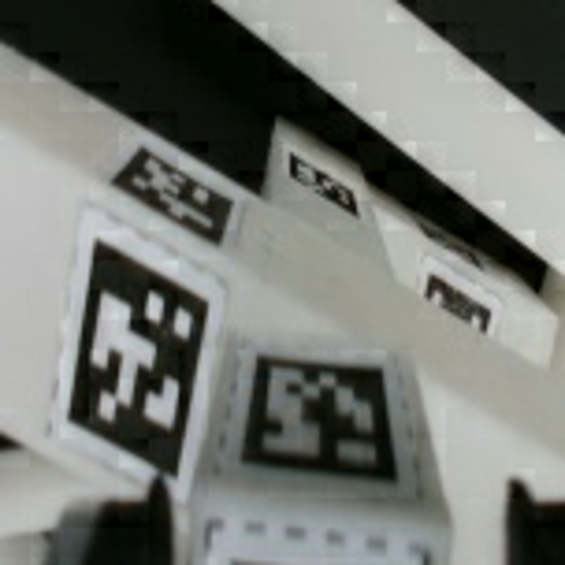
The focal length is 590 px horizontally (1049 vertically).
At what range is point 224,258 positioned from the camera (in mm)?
106

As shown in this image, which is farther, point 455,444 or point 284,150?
point 284,150

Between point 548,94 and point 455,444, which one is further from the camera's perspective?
point 548,94

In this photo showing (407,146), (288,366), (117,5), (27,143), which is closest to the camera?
(288,366)

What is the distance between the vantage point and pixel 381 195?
18.9 centimetres

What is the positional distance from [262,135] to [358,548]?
0.435 feet

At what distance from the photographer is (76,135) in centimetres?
11.3

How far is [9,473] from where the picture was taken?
5.06 inches

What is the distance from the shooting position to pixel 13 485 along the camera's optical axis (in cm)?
12.8

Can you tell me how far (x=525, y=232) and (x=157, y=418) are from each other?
11.4 cm

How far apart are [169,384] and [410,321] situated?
0.155ft

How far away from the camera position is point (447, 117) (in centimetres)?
16.4

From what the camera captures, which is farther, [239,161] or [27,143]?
[239,161]

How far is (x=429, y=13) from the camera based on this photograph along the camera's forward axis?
7.41 inches

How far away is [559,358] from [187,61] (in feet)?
0.43

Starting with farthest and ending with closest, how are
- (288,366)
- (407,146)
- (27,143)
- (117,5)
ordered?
(117,5)
(407,146)
(27,143)
(288,366)

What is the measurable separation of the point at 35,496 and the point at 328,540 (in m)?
0.08

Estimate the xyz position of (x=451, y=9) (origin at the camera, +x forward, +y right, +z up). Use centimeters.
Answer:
(18.8, 5.5, 5.0)

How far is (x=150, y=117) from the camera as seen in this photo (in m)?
0.20

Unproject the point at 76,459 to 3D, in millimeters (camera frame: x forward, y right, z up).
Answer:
(114, -39, -19)

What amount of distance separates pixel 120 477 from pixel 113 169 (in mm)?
33

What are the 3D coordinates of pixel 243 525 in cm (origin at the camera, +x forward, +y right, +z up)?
(7.0, -0.5, -1.6)

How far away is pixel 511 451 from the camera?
111mm
